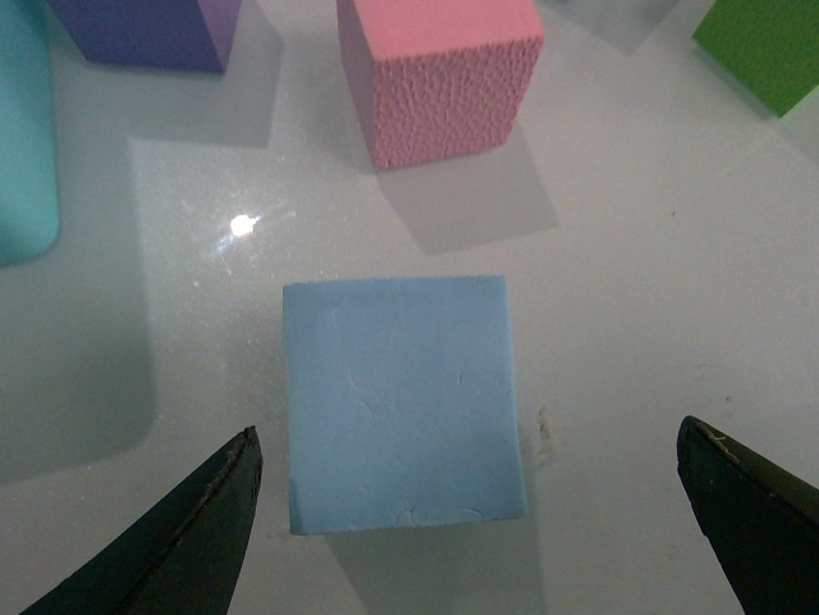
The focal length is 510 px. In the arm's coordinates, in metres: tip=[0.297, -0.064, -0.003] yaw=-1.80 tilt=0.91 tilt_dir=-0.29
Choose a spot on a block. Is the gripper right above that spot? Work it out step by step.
Block: at (402, 399)
Where the gripper would land: (438, 438)
Offset right in the picture: about -0.009 m
Offset up in the picture: about 0.009 m
Picture right, in the arm's axes = (cos(yaw), sin(yaw)) = (cos(-1.80), sin(-1.80)) = (-0.227, -0.974)
Picture up, in the arm's axes = (-sin(yaw), cos(yaw)) = (0.974, -0.227)
Move = offset right * picture right + offset up * picture up = -0.009 * (-0.227, -0.974) + 0.009 * (0.974, -0.227) = (0.011, 0.007) m
New position = tip + move = (0.297, -0.064) + (0.011, 0.007) = (0.308, -0.057) m
Length of the move = sqrt(0.011^2 + 0.007^2) = 0.013 m
Lined up (within 0.02 m)? 0.013 < 0.02, so yes
